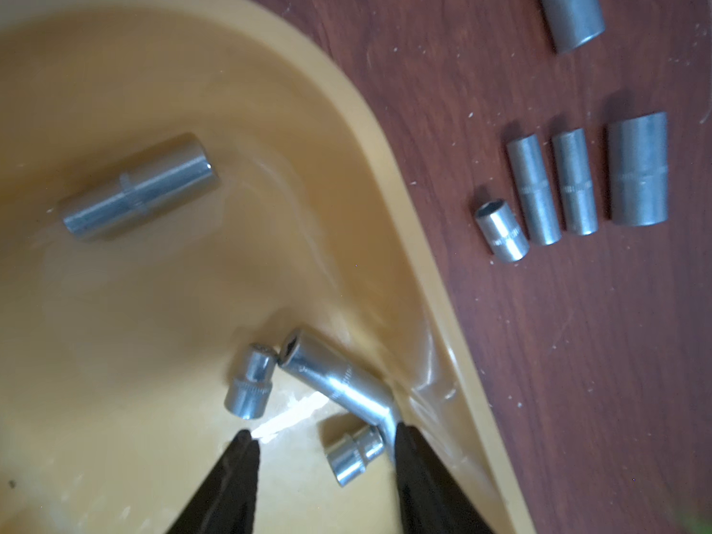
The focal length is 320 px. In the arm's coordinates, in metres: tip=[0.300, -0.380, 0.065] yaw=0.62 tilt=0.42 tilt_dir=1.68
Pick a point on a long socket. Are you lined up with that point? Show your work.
Long socket: pixel (335, 381)
Going straight down, the gripper lands at: (314, 374)
Error right in the picture ≈ 0.009 m
Error up in the picture ≈ -0.004 m
Picture right, in the arm's axes = (cos(yaw), sin(yaw)) = (cos(0.62), sin(0.62)) = (0.814, 0.581)
Picture up, in the arm's axes = (-sin(yaw), cos(yaw)) = (-0.581, 0.814)
Move = error right · picture right + error up · picture up = 0.009 · (0.814, 0.581) + (-0.004) · (-0.581, 0.814) = (0.010, 0.002) m
New position = tip + move = (0.300, -0.380) + (0.010, 0.002) = (0.310, -0.378) m
Distance to move = √(0.010² + 0.002²) = 0.010 m
Lined up (within 0.02 m)? 0.010 < 0.02, so yes
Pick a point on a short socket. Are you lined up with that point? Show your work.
Short socket: pixel (355, 453)
Going straight down, the gripper lands at: (314, 374)
Error right in the picture ≈ 0.018 m
Error up in the picture ≈ -0.035 m
Picture right, in the arm's axes = (cos(yaw), sin(yaw)) = (cos(0.62), sin(0.62)) = (0.814, 0.581)
Picture up, in the arm's axes = (-sin(yaw), cos(yaw)) = (-0.581, 0.814)
Move = error right · picture right + error up · picture up = 0.018 · (0.814, 0.581) + (-0.035) · (-0.581, 0.814) = (0.035, -0.018) m
New position = tip + move = (0.300, -0.380) + (0.035, -0.018) = (0.335, -0.398) m
Distance to move = √(0.035² + (-0.018)²) = 0.039 m
Lined up (within 0.02 m)? 0.039 ≥ 0.02, so no
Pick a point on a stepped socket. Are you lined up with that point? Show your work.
Stepped socket: pixel (139, 187)
Going straight down, the gripper lands at: (314, 374)
Error right in the picture ≈ -0.058 m
Error up in the picture ≈ 0.068 m
Picture right, in the arm's axes = (cos(yaw), sin(yaw)) = (cos(0.62), sin(0.62)) = (0.814, 0.581)
Picture up, in the arm's axes = (-sin(yaw), cos(yaw)) = (-0.581, 0.814)
Move = error right · picture right + error up · picture up = -0.058 · (0.814, 0.581) + 0.068 · (-0.581, 0.814) = (-0.087, 0.022) m
New position = tip + move = (0.300, -0.380) + (-0.087, 0.022) = (0.213, -0.358) m
Distance to move = √((-0.087)² + 0.022²) = 0.090 m
Lined up (within 0.02 m)? 0.090 ≥ 0.02, so no
